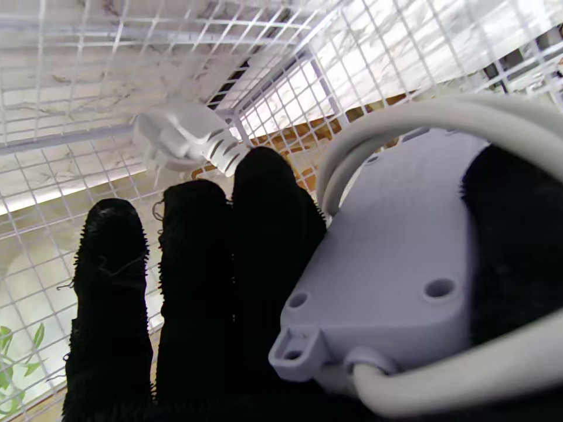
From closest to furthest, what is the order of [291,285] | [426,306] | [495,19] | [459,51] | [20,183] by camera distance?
[426,306], [291,285], [20,183], [495,19], [459,51]

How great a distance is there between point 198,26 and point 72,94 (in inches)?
3.40

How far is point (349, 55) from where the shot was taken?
0.346 m

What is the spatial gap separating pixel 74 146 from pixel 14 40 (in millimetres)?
138

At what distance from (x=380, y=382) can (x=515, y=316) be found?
0.087 feet

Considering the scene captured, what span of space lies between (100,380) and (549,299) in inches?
4.30

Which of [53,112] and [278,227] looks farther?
[53,112]

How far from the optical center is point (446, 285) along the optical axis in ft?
0.208

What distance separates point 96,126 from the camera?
0.237m

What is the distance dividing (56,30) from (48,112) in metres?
0.072

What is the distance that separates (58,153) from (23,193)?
0.081 metres

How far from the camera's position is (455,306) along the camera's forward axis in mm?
58

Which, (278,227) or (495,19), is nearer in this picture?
(278,227)

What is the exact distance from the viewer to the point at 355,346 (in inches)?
2.64

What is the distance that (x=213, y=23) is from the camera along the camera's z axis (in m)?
0.187

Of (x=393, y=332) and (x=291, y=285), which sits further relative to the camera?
(x=291, y=285)

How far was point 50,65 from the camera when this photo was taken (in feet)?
0.522

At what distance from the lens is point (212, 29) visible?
19.2 cm

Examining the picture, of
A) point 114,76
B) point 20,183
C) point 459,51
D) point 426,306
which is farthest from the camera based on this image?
point 459,51

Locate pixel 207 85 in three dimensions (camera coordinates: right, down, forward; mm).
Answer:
(-59, -101, 258)

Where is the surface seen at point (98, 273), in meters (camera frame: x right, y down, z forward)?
(-0.056, 0.019, 0.097)

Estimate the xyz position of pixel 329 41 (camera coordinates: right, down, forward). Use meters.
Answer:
(0.042, -0.150, 0.287)

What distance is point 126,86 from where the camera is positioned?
0.681 feet
